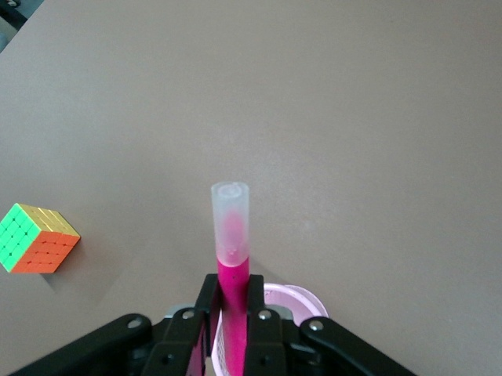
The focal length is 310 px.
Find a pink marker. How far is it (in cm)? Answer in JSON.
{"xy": [230, 196], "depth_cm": 13.6}
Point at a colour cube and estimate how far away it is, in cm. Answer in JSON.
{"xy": [37, 238], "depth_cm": 34.7}
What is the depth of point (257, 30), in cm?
41.2
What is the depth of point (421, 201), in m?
0.306
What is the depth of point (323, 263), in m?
0.314
